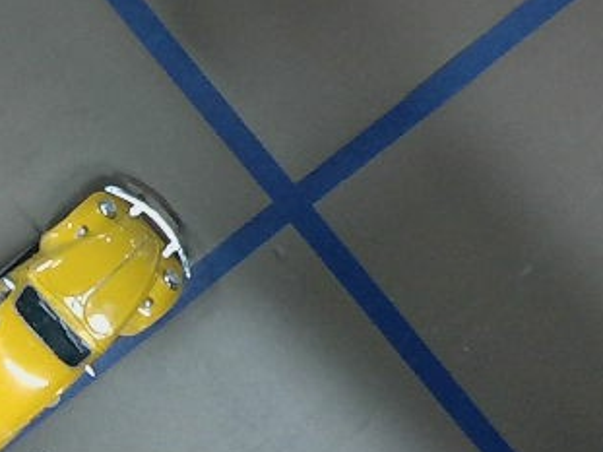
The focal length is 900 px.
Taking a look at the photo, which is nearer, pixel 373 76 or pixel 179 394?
pixel 373 76

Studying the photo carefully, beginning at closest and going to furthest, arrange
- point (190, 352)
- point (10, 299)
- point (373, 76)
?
1. point (10, 299)
2. point (373, 76)
3. point (190, 352)

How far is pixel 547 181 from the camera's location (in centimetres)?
32.9

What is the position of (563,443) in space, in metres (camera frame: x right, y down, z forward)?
(0.099, 0.082, 0.355)

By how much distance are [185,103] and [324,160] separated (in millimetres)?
54

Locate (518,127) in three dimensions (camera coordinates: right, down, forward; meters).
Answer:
(0.077, -0.035, 0.323)

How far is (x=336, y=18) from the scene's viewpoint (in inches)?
12.19

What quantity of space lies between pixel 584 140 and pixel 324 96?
0.094m

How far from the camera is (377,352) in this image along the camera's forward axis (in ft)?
1.120

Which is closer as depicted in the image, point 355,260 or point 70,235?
point 70,235

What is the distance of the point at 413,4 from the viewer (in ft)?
1.017

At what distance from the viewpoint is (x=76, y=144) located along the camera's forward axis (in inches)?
12.43

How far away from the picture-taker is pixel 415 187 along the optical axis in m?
0.326

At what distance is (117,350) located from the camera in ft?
1.104

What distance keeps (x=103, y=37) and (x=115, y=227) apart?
6.6 cm

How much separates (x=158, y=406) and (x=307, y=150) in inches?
4.42

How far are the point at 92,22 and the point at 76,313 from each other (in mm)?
100

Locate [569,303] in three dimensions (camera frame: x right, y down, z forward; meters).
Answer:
(0.098, 0.028, 0.341)

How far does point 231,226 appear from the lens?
0.326 m

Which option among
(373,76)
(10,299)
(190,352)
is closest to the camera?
(10,299)

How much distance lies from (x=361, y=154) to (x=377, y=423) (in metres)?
0.104

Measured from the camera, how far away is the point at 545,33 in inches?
12.43

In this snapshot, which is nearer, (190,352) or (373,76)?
(373,76)
